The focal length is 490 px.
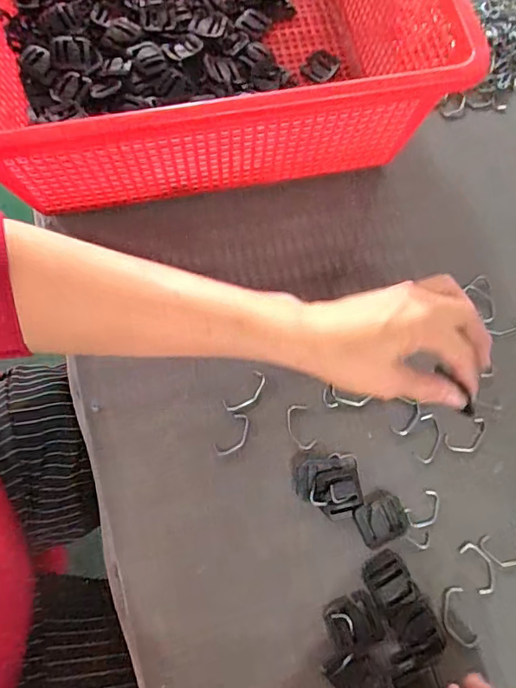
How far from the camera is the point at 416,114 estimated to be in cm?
37.6

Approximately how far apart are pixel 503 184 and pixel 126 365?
39.9 cm

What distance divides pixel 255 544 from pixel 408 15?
1.618ft

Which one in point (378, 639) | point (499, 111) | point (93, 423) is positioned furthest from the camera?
point (499, 111)

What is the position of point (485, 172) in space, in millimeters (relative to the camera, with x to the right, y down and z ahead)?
(222, -167, 480)

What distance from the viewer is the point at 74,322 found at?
0.935ft

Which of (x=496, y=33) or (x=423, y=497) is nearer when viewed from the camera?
(x=423, y=497)

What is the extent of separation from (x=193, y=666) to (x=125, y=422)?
0.18 m

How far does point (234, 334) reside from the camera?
0.29 meters

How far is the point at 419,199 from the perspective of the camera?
1.619 ft

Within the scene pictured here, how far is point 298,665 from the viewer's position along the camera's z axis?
1.095 ft

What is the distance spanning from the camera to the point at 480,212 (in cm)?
49.9

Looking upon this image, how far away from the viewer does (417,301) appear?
29.9 cm

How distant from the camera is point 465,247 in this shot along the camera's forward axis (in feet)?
1.68

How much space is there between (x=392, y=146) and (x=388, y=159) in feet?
0.07

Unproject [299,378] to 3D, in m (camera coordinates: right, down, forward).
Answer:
(0.033, 0.027, 0.391)

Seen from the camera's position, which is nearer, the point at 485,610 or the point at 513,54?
the point at 485,610

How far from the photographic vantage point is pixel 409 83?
0.33m

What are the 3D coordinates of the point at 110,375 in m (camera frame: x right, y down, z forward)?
(-0.116, 0.025, 0.388)

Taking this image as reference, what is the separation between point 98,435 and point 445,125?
425mm

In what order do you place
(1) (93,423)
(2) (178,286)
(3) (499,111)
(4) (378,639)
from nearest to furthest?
(2) (178,286)
(4) (378,639)
(1) (93,423)
(3) (499,111)

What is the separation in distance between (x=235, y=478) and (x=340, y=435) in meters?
0.09

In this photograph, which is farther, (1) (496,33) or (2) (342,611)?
(1) (496,33)
